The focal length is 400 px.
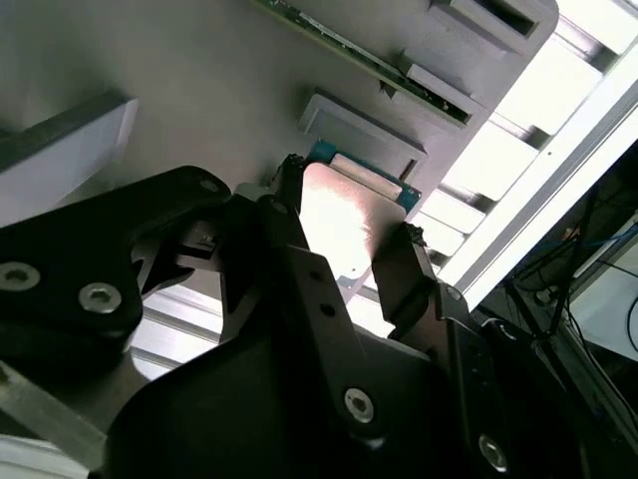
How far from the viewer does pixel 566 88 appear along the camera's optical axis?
17.6cm

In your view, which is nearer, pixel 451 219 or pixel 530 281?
pixel 451 219

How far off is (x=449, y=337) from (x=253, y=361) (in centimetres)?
4.9

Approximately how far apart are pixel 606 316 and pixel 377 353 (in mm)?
1424

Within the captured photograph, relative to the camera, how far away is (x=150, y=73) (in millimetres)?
169

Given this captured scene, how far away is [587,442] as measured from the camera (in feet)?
0.267

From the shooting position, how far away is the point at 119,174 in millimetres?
194

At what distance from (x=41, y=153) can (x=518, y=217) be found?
21.4 cm

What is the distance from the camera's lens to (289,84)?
0.170 m

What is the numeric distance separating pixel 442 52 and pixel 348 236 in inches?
3.38

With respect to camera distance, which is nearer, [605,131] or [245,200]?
[245,200]

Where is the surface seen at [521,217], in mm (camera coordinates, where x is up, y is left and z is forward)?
(11, -110, 211)

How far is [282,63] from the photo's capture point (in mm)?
166

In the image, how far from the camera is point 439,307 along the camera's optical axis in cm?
11.0

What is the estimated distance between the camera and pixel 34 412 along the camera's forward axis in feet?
0.188

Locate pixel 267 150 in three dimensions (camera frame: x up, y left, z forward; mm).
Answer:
(41, 23, 186)

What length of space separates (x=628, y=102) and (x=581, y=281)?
1.165m

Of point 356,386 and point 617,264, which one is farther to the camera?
point 617,264

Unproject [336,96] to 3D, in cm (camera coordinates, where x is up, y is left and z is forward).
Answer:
(6.2, -0.8, 17.2)

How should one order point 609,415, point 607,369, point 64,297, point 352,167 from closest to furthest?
point 64,297, point 352,167, point 609,415, point 607,369

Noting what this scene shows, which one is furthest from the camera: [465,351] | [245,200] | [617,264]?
[617,264]

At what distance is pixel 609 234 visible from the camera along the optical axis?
3.841ft

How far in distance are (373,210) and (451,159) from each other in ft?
0.212
